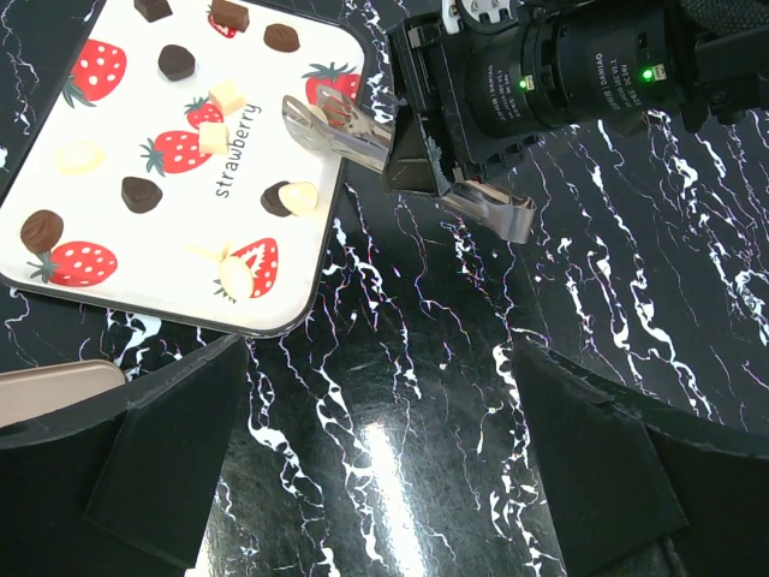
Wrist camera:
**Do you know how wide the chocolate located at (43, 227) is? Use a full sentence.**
The chocolate located at (43, 227) is approximately 3.4cm in width.

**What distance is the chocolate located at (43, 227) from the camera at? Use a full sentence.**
The chocolate located at (43, 227) is at a depth of 37.5cm.

